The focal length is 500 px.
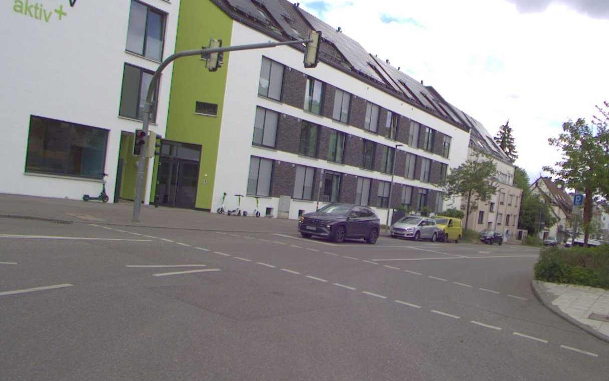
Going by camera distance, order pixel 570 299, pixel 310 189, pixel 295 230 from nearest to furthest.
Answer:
pixel 570 299 < pixel 295 230 < pixel 310 189

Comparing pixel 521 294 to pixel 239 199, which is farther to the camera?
pixel 239 199

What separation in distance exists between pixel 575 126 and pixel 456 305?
11106 millimetres

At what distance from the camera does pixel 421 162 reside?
155 ft

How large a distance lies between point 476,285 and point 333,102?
2539 cm

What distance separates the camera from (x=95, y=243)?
1062 centimetres

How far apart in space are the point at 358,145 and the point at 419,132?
34.7 ft

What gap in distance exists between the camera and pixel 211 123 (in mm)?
28513

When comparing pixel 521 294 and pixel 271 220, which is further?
pixel 271 220

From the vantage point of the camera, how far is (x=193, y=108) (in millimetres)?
28435

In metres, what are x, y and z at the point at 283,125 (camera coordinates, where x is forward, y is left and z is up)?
(32.32, 1.28, 3.98)

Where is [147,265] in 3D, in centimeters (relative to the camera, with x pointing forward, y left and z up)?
(875, 263, -123)

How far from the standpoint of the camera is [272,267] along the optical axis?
10.4 meters

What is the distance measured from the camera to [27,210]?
53.7ft

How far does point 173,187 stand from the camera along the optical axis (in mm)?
32701

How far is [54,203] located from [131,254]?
11.7m

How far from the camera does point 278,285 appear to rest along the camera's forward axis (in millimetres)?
8450

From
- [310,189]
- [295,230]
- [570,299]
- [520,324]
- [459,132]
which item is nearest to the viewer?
[520,324]

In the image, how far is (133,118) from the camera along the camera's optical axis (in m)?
24.8

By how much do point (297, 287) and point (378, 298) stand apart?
4.67ft

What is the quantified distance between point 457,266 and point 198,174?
1703 centimetres

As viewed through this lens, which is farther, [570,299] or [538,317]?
[570,299]

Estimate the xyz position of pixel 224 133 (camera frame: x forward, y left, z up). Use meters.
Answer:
(28.76, 4.43, 3.06)
